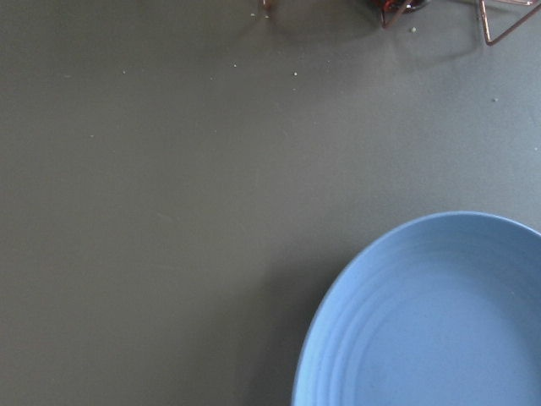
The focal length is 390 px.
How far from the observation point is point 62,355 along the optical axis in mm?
202

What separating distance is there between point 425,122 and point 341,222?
0.330ft

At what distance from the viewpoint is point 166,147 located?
0.773 feet

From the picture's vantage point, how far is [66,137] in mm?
224

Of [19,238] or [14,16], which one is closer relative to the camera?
[19,238]

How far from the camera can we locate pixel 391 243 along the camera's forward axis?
0.232 m

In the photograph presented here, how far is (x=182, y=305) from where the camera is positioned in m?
0.220

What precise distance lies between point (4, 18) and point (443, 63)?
0.294 meters

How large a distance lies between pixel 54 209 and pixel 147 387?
0.109 m

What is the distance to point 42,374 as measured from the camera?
0.198 m

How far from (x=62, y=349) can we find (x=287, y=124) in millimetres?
182

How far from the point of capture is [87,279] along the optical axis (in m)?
0.212

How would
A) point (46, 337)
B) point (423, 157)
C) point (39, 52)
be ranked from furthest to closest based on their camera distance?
1. point (423, 157)
2. point (39, 52)
3. point (46, 337)

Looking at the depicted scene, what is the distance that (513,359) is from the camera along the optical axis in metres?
0.258

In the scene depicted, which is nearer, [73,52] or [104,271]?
[104,271]

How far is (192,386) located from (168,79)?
180 millimetres

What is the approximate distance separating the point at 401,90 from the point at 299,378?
20.4 centimetres

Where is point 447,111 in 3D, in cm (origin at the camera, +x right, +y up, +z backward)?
(12.9, 6.9, -28.6)

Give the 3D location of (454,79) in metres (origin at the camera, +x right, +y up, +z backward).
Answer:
(0.137, 0.094, -0.294)

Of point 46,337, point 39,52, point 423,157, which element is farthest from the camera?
point 423,157

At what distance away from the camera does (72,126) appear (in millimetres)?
226

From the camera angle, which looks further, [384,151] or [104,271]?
[384,151]

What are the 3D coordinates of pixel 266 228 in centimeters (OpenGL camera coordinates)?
(-0.3, -1.4, -23.9)
